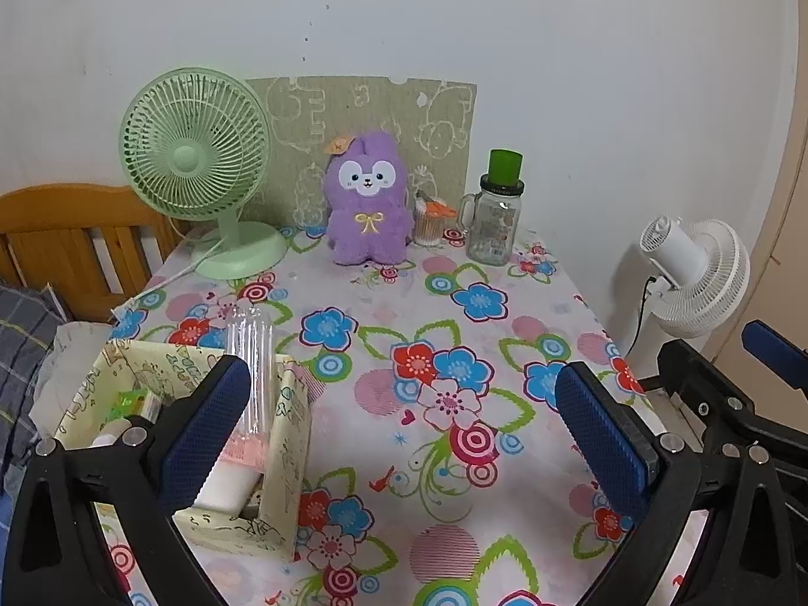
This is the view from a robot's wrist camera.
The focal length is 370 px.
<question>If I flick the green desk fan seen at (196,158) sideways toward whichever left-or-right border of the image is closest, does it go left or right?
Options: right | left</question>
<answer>left</answer>
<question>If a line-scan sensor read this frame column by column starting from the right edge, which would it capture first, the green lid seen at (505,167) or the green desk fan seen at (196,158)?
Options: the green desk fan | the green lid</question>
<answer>the green lid</answer>
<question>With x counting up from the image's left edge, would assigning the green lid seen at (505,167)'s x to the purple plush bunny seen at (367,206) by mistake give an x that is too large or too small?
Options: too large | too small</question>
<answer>too large</answer>
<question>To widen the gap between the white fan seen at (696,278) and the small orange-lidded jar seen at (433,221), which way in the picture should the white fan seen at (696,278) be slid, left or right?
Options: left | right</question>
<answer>right</answer>
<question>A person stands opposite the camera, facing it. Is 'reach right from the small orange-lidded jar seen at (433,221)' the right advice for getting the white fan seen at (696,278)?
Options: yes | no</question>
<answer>no</answer>
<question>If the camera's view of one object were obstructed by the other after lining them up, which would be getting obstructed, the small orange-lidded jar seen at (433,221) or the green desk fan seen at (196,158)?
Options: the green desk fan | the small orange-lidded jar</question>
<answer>the small orange-lidded jar</answer>
